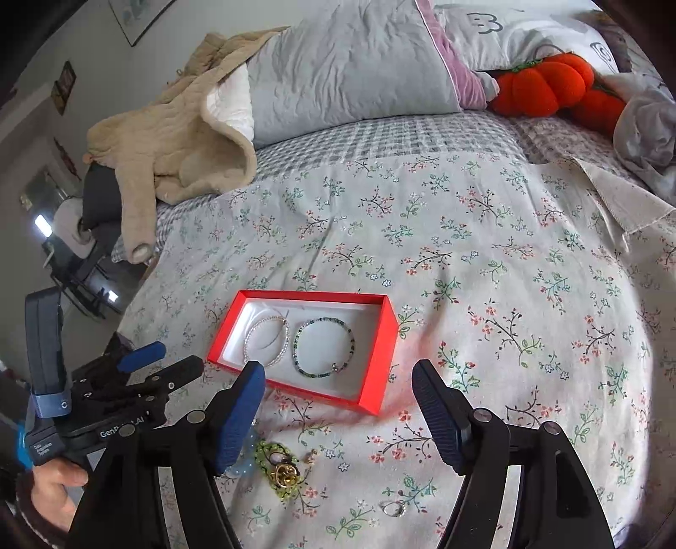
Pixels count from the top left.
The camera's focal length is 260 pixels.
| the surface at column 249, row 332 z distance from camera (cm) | 28 |
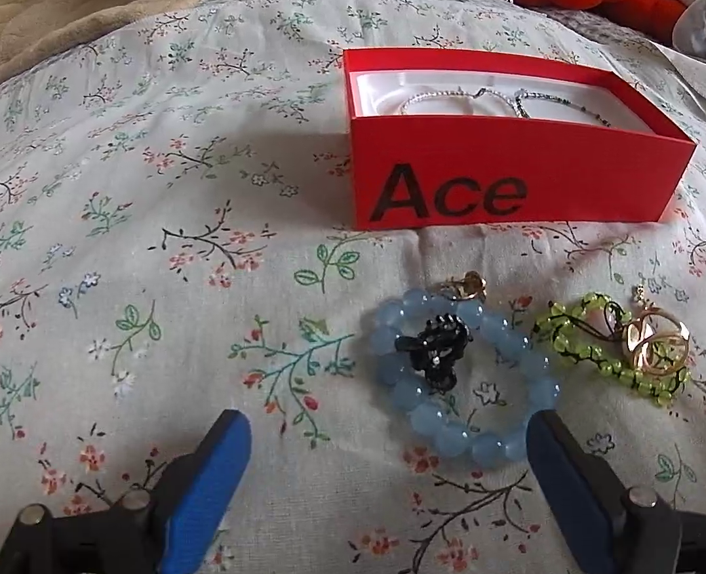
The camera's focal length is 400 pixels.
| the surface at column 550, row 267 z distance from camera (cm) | 16 |
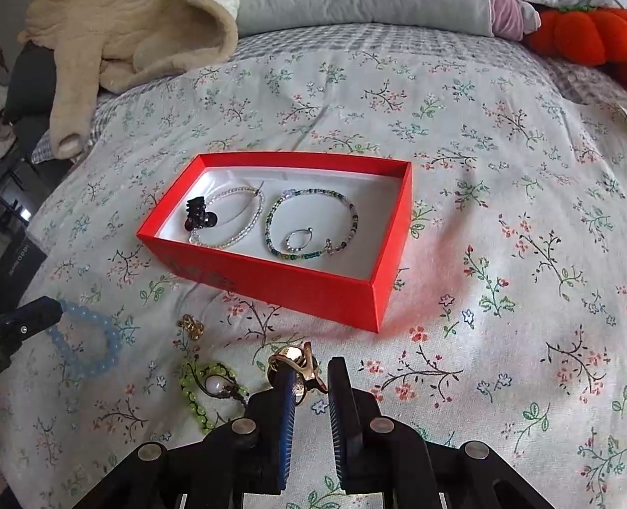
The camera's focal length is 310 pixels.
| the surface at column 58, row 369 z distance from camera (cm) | 21 |
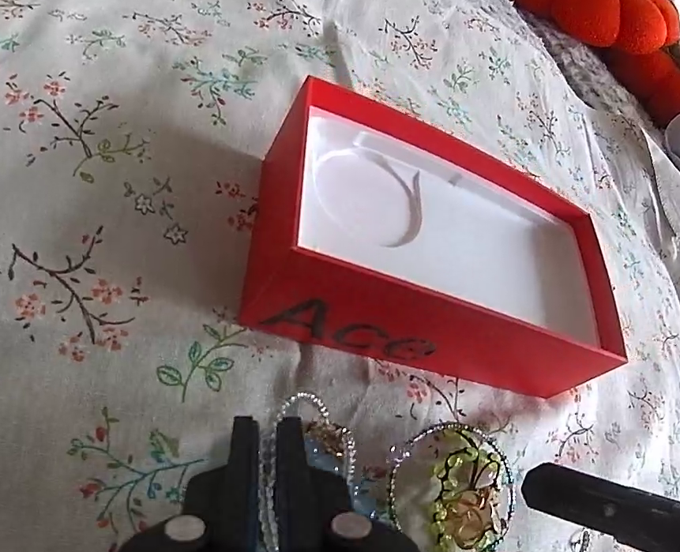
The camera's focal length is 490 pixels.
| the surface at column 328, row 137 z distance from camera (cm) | 20 |
